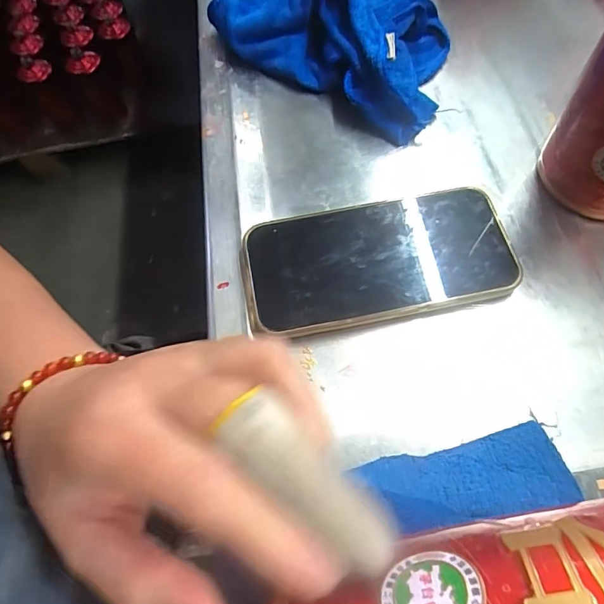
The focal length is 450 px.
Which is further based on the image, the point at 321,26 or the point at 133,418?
the point at 321,26

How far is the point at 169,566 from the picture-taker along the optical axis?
0.148 m

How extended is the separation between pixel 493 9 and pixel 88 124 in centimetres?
106.0

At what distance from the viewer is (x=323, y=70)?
332 millimetres

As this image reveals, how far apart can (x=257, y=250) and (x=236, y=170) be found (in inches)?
2.95

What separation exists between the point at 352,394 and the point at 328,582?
13.2 centimetres

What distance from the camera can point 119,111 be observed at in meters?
1.124

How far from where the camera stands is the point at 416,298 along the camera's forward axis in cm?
25.8

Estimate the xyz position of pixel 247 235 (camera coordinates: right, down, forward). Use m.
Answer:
(-0.034, -0.043, 0.286)

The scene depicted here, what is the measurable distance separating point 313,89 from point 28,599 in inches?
13.33

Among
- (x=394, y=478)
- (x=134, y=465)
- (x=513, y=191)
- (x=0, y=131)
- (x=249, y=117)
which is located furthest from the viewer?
(x=0, y=131)

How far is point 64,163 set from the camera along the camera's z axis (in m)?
1.163

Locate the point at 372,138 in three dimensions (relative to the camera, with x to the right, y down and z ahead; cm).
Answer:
(5.2, -12.0, 32.2)

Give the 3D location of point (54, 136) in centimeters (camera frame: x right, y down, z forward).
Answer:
(-63.6, -42.7, 115.4)

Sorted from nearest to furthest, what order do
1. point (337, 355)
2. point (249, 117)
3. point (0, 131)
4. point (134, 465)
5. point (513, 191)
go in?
point (134, 465)
point (337, 355)
point (513, 191)
point (249, 117)
point (0, 131)

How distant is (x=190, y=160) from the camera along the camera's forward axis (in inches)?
47.61

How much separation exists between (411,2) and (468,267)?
214mm

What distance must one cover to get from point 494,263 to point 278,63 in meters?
0.229

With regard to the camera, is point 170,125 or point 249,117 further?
point 170,125

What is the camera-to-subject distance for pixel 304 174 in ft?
1.036

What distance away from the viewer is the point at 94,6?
1008 millimetres

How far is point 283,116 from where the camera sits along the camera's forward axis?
342mm

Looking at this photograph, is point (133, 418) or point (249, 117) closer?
point (133, 418)
